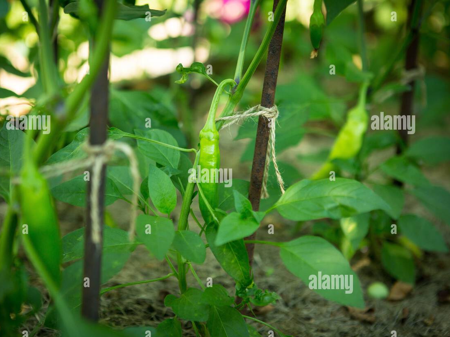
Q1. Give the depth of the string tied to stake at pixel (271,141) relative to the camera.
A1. Close to 60.7 centimeters.

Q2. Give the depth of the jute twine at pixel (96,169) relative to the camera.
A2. Approximately 48.1 centimeters.

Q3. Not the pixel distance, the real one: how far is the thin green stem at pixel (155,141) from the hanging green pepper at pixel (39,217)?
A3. roughly 13.7 centimeters

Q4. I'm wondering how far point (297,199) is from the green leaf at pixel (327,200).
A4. Looks like 2.9 centimeters.

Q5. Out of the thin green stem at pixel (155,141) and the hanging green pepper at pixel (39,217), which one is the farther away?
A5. The more distant is the thin green stem.

